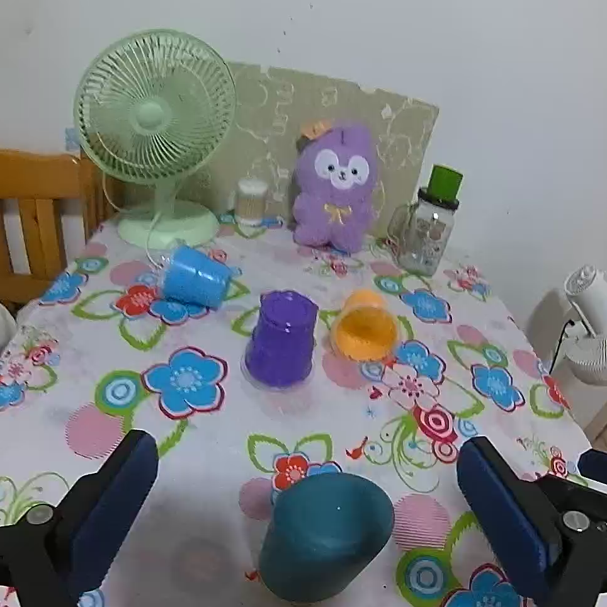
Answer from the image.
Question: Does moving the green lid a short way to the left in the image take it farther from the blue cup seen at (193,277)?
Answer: no

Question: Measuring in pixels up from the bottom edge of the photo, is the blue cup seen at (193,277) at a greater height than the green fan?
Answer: no

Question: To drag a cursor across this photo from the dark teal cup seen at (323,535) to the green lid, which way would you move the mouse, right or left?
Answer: right

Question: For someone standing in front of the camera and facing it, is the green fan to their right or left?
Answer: right

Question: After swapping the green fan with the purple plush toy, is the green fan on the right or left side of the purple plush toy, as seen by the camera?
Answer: right

